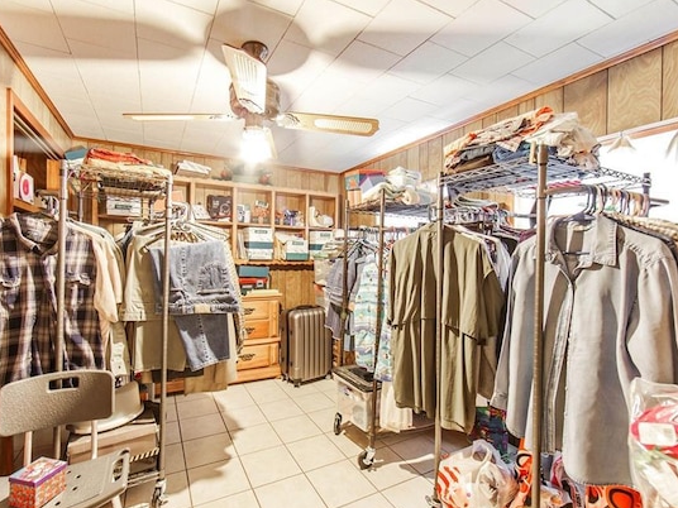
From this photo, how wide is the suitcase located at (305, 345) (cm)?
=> 40.5 cm
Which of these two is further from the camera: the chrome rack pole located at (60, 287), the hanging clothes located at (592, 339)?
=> The chrome rack pole
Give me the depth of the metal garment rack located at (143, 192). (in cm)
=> 215.8 cm
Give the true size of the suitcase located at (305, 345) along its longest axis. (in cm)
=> 62.3 cm
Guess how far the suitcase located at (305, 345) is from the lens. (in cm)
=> 319.2 cm
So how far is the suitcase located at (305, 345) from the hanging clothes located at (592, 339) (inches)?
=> 88.7 in
